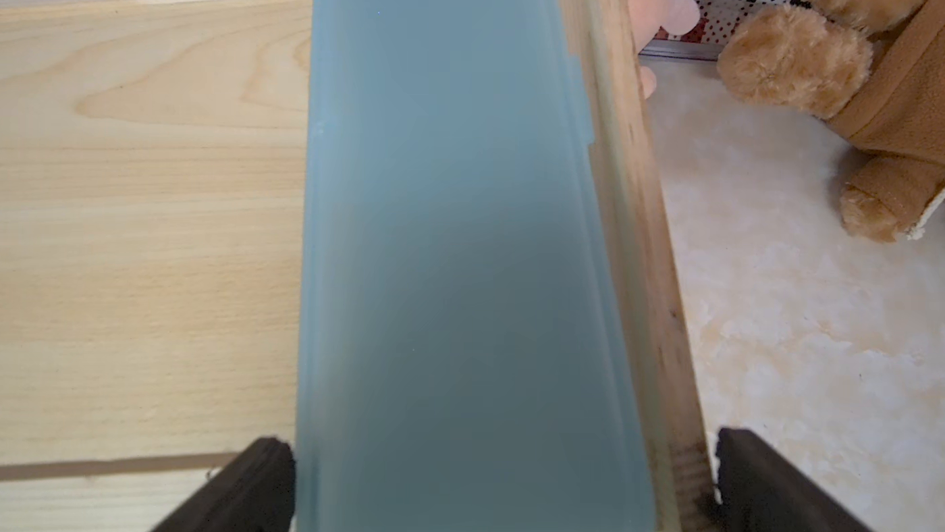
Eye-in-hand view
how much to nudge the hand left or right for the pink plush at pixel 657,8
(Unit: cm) 11.9 centimeters to the right, more or less.
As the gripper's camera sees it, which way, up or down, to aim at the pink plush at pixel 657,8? I'd say up.
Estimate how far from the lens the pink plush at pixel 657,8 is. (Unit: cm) Its depth is about 34.5 centimeters.
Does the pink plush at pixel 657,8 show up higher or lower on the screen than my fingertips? In the camera image, the pink plush at pixel 657,8 appears higher than the fingertips.
